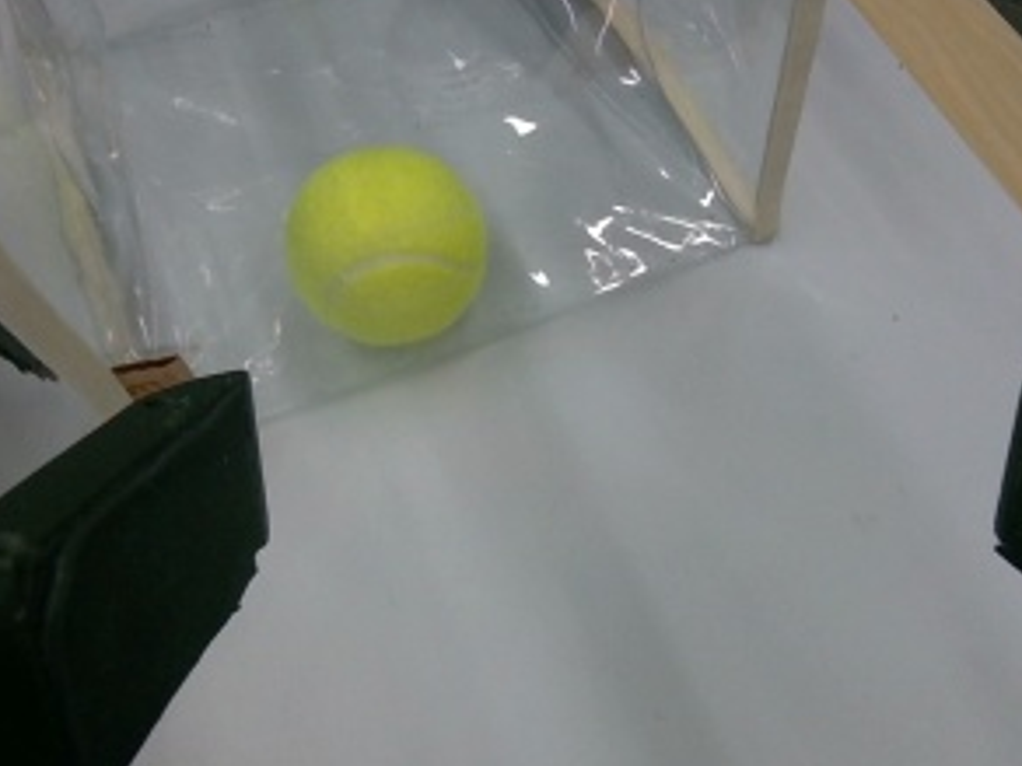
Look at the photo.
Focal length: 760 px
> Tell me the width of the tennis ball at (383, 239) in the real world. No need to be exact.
0.06 m
